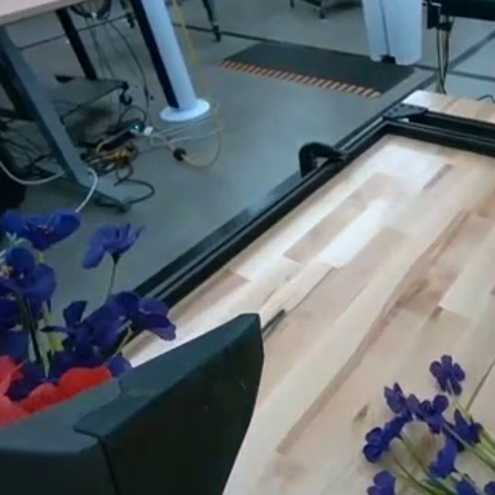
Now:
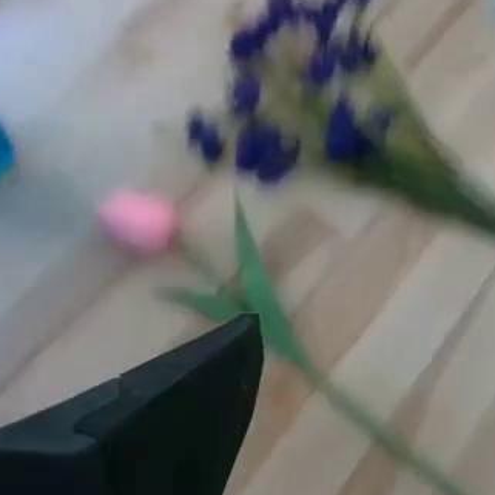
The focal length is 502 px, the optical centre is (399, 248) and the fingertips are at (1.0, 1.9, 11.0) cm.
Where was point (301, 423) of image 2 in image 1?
out of view
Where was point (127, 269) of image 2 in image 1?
out of view
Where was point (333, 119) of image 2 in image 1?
[459, 494]
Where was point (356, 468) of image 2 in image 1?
out of view
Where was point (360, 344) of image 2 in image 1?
out of view
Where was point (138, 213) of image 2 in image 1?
out of view
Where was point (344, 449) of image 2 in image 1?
out of view
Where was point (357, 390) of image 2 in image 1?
out of view
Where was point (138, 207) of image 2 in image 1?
out of view
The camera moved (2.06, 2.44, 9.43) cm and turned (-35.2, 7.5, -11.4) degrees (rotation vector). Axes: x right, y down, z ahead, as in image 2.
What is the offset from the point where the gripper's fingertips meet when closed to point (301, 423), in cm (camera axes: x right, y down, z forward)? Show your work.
Match in image 1: out of view, so can't triangulate
Estimated depth ≈ 29.4 cm
Right of the camera = (x - centre x) × depth / focal length = (301 - 399) × 29.4 / 502 = -5.7 cm
Down from the camera = (y - centre y) × depth / focal length = (423 - 248) × 29.4 / 502 = 10.2 cm
From the fingertips = (right, down, depth) - fingertips = (-5.7, 10.2, 29.4) - (1.0, 1.9, 11.0) = (-6.7, 8.3, 18.4) cm
Is that point where the fingertips would close? no
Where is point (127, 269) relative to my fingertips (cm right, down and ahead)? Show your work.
Match in image 1: out of view, so can't triangulate
Estimated depth ≈ 30.1 cm
Right of the camera ≈ -16.5 cm
Down from the camera ≈ 1.3 cm
From the fingertips = (right, down, depth) - fingertips = (-16.5, 1.3, 30.1) - (1.0, 1.9, 11.0) = (-17.5, -0.6, 19.1) cm
Is that point where the fingertips would close? no
